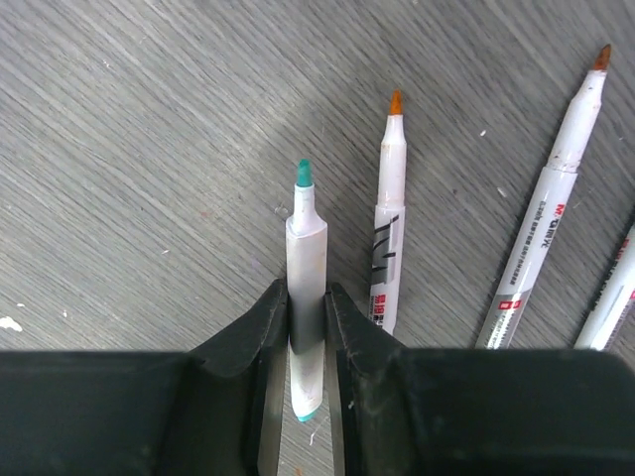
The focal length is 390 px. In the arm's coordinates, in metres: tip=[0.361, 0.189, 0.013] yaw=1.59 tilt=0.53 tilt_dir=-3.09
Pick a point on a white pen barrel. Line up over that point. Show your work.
White pen barrel: at (306, 247)
Going straight down, the gripper lands at: (306, 289)
Gap right in the image ~ 0.002 m
Gap up in the image ~ 0.027 m
Image right, in the arm's axes = (cos(yaw), sin(yaw)) = (cos(1.59), sin(1.59)) = (-0.019, 1.000)
Image up, in the arm's axes = (-sin(yaw), cos(yaw)) = (-1.000, -0.019)
Move = gap right * image right + gap up * image up = 0.002 * (-0.019, 1.000) + 0.027 * (-1.000, -0.019) = (-0.027, 0.001) m
Target = tip + move = (0.361, 0.189) + (-0.027, 0.001) = (0.334, 0.190) m
Length of the move = sqrt((-0.027)**2 + 0.001**2) = 0.027 m
Already lined up (within 0.02 m)? 0.027 >= 0.02, so no
